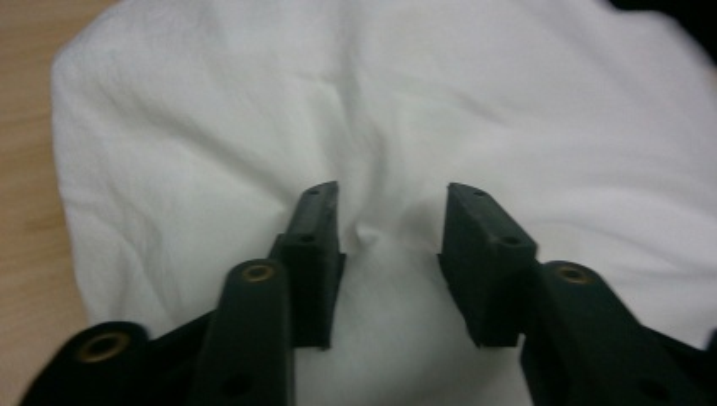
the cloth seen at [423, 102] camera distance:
175mm.
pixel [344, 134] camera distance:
160mm.
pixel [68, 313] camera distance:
132mm.
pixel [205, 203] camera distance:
131mm.
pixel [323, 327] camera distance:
83mm.
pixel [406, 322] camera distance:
111mm.
